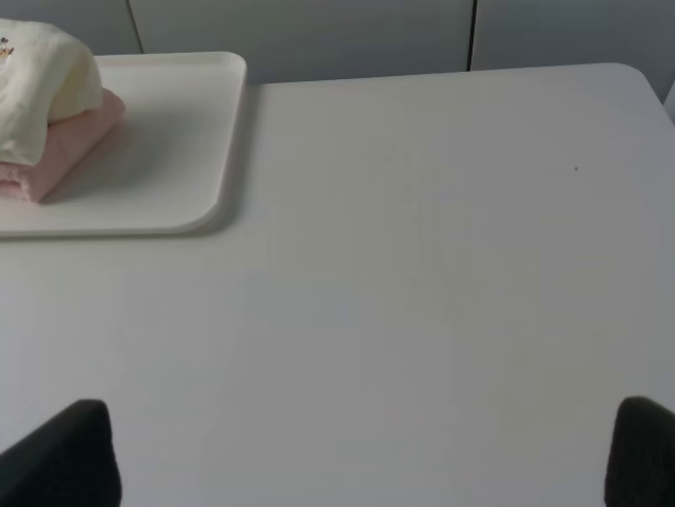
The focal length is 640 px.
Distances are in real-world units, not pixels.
Going straight from the spot at pixel x=295, y=274 to the spot at pixel x=175, y=423 covers 5 inches.
Checking the spot at pixel x=295, y=274 against the spot at pixel x=258, y=55, the farther from the camera turns out to be the spot at pixel x=258, y=55.
The spot at pixel x=207, y=218 and the spot at pixel x=407, y=25 sit about 13 inches from each other.
The real-world distance between the spot at pixel x=70, y=116 and the spot at pixel x=561, y=249 is approximately 17 inches.
The scene depth at the spot at pixel x=175, y=423 is 16 inches.
